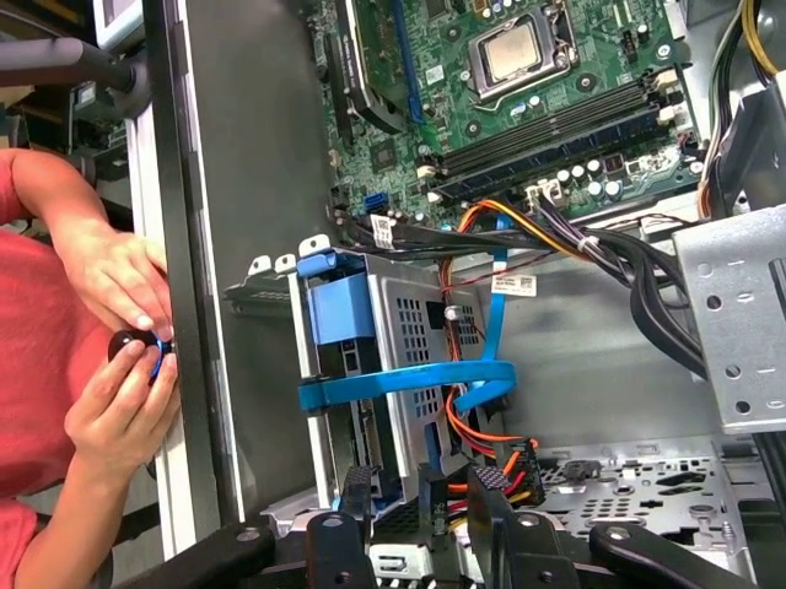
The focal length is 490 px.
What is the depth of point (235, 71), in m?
0.30
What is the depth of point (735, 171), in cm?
19.8
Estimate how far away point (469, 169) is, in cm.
33.6
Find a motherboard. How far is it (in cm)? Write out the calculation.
Location: (459, 103)
Edge pixels: (324, 114), (690, 114)
Apparent span = 690 − 324 = 366 px
Physical span ≈ 26.3 cm
Distance from the camera = focal length × physical span ÷ apparent span = 490 × 26.3 ÷ 366 = 35.2 cm
